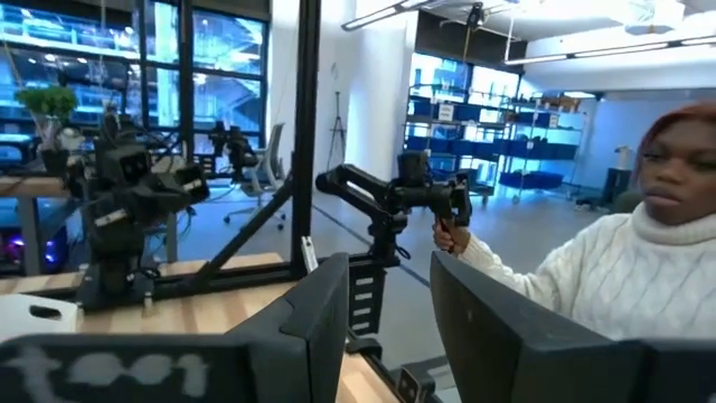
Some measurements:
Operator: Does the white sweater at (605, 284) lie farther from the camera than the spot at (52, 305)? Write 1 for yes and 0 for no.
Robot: 1
